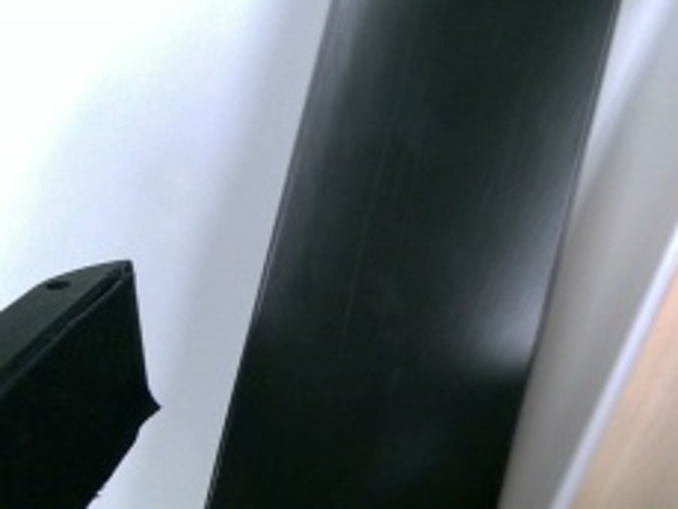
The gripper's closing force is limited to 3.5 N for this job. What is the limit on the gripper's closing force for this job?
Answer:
3.5 N
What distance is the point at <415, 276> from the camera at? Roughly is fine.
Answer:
11 cm
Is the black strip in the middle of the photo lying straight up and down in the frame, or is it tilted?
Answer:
Tilted
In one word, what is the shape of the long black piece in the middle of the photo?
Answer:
Rectangular
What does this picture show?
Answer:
A close-up of a smooth, glossy black panel or strip running at a slant across a pale surface, with a dark gripper finger at the left and a tan area at the lower right.
